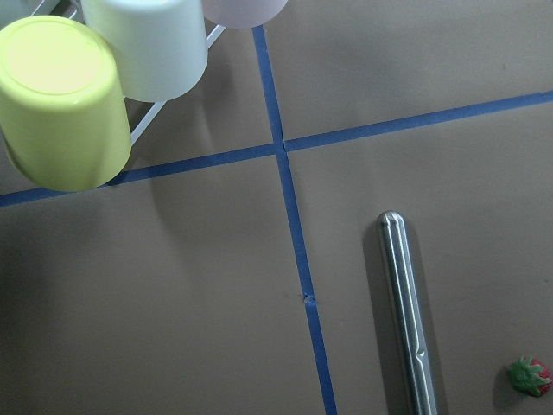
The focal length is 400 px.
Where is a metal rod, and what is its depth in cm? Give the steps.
Location: (394, 242)
Edges: (397, 316), (419, 311)
Size in the image = sqrt((419 - 397)^2 + (316 - 311)^2) = 23 px
Actual size: about 1.8 cm
Depth = focal length * actual size / size in the image = 400 * 1.8 / 23 = 31.3 cm
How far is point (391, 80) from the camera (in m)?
0.346
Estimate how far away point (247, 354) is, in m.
0.346
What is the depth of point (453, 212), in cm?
34.7
